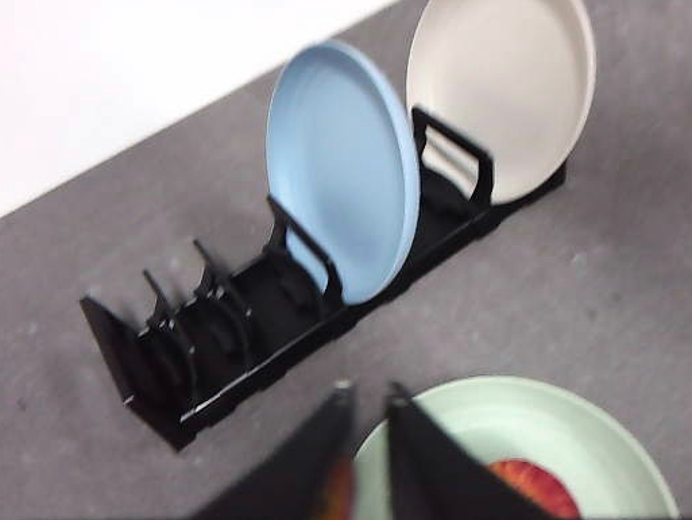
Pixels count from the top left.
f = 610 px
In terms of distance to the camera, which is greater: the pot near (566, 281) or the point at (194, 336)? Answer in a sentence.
I'd need a view that shows the pot, and this one doesn't.

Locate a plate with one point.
(563, 428)

